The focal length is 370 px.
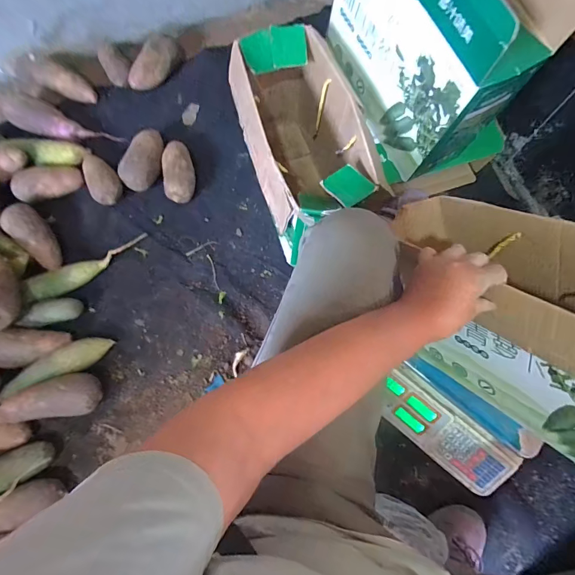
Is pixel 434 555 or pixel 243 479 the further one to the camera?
pixel 434 555

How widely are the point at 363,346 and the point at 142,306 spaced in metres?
0.580

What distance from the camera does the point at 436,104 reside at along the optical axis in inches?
22.65

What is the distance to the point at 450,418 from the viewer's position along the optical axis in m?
0.664

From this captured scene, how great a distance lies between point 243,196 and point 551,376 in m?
0.673

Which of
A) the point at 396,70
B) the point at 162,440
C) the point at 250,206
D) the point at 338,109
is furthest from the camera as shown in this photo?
the point at 250,206

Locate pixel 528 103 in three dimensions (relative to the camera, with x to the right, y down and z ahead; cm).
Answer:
(49.0, -37.4, 74.8)

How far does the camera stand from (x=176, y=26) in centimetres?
93.1

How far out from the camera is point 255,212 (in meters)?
0.843

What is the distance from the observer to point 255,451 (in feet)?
0.905

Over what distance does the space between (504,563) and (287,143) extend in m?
0.952

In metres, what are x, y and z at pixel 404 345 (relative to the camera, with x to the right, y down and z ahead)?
(0.111, 0.054, 0.348)

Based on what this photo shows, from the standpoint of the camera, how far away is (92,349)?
0.721 m

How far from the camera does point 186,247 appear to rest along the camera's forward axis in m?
0.807

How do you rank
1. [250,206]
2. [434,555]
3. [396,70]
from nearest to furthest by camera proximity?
[434,555], [396,70], [250,206]

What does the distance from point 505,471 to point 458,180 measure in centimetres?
63.0

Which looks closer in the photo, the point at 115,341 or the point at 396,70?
the point at 396,70

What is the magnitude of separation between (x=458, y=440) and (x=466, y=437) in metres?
0.015

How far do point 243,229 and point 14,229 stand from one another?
46.2 centimetres

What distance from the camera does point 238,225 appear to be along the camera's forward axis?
0.833 m

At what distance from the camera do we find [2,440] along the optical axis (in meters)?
0.639

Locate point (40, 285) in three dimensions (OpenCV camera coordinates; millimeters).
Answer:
(-487, -4, 726)

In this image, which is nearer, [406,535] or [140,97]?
[406,535]
